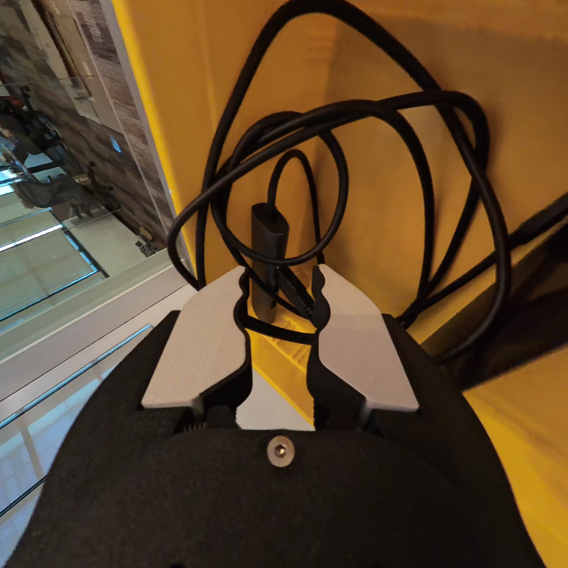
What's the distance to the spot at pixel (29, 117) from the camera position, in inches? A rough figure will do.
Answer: 145 in
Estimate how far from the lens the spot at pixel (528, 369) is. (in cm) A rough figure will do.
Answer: 15 cm
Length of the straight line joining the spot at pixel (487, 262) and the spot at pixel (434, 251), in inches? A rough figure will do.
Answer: 1 in
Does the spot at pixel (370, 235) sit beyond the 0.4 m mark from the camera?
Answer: no
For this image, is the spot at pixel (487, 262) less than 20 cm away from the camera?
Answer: yes
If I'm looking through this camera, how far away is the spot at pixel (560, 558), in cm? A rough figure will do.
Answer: 14 cm
